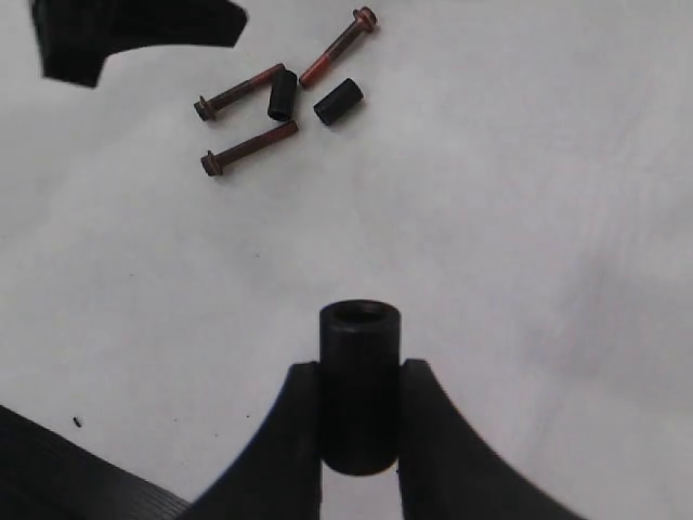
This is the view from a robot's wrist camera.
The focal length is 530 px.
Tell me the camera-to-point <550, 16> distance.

0.392 meters.

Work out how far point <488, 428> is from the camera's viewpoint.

0.326 meters.

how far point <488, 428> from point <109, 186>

0.322 meters.

